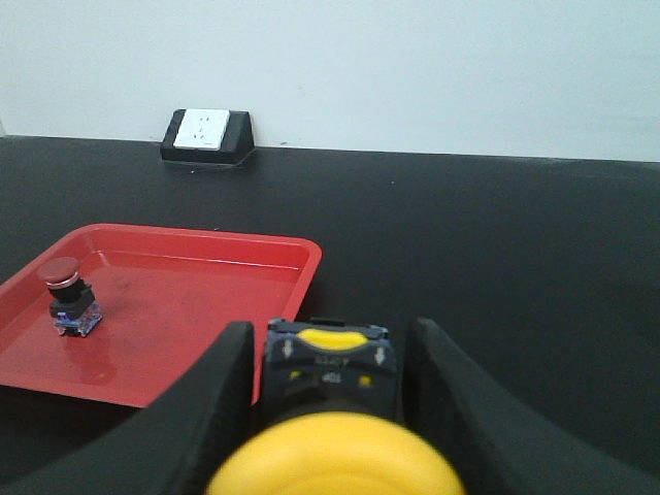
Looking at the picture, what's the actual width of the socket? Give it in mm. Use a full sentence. For the socket, the width is 90 mm.
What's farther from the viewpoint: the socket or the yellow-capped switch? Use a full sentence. Comparing how far the socket and the yellow-capped switch are from the camera, the farther is the socket.
